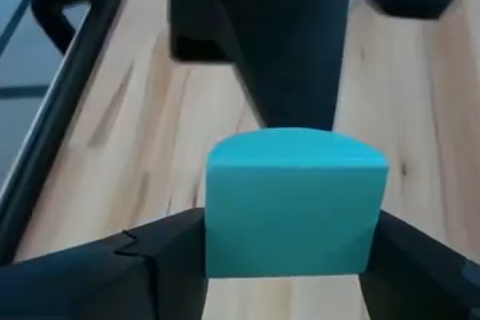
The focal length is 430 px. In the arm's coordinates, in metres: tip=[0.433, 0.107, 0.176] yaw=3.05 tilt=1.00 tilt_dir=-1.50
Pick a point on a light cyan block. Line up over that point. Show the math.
Light cyan block: pixel (296, 202)
Where the gripper would land: (279, 228)
Offset right in the image ≈ 0.006 m
Offset up in the image ≈ -0.004 m
Image right, in the arm's axes = (cos(yaw), sin(yaw)) = (cos(3.05), sin(3.05)) = (-0.996, 0.091)
Image up, in the arm's axes = (-sin(yaw), cos(yaw)) = (-0.091, -0.996)
Move = offset right × image right + offset up × image up = 0.006 × (-0.996, 0.091) + (-0.004) × (-0.091, -0.996) = (-0.006, 0.005) m
Target = tip + move = (0.433, 0.107) + (-0.006, 0.005) = (0.427, 0.112) m
Distance to move = √((-0.006)² + 0.005²) = 0.008 m
Lined up already (within 0.02 m)? 0.008 < 0.02, so yes
